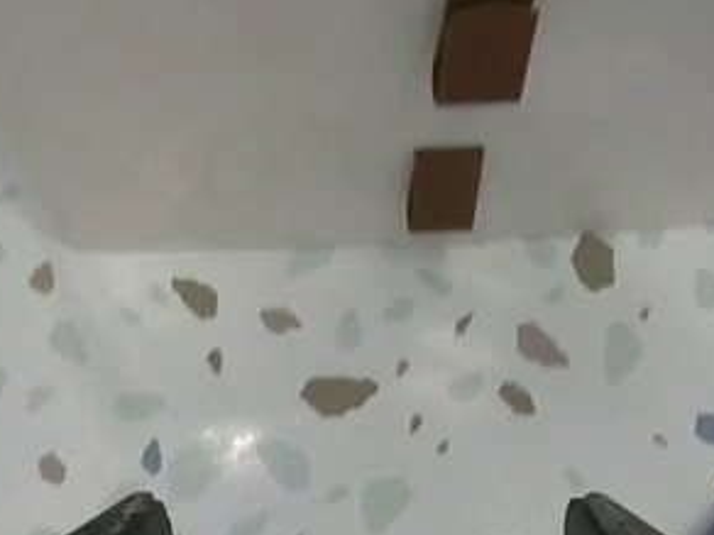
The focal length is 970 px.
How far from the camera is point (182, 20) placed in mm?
216

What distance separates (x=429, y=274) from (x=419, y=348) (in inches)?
1.07

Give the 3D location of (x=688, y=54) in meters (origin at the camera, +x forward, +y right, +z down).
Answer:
(0.241, 0.081, -0.051)

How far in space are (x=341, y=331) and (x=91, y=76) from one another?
12.8 cm

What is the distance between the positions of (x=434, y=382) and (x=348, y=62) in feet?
0.41

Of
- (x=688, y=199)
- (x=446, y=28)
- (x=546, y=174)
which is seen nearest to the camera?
(x=446, y=28)

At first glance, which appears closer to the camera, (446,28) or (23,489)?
(446,28)

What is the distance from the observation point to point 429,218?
29.2cm

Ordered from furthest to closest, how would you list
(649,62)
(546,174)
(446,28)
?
1. (546,174)
2. (649,62)
3. (446,28)

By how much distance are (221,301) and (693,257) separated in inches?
6.60

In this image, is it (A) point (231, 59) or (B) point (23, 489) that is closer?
(A) point (231, 59)

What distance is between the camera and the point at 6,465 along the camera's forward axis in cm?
30.3

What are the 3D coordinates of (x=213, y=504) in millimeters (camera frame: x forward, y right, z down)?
(301, -46, 75)

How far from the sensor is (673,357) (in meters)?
0.33

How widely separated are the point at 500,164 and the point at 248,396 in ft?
0.36

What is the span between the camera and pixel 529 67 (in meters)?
0.24

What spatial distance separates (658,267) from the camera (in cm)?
34.3

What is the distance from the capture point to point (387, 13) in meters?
0.22

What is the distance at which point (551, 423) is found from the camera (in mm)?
317

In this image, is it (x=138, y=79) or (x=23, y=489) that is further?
(x=23, y=489)

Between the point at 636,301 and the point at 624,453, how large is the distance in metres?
0.06

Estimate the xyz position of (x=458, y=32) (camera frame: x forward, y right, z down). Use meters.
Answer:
(0.215, 0.022, -0.050)

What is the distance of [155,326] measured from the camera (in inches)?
12.76
